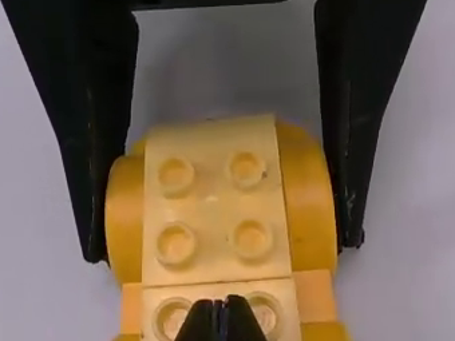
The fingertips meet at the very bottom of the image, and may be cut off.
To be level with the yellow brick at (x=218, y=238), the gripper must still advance 0.026 meters.
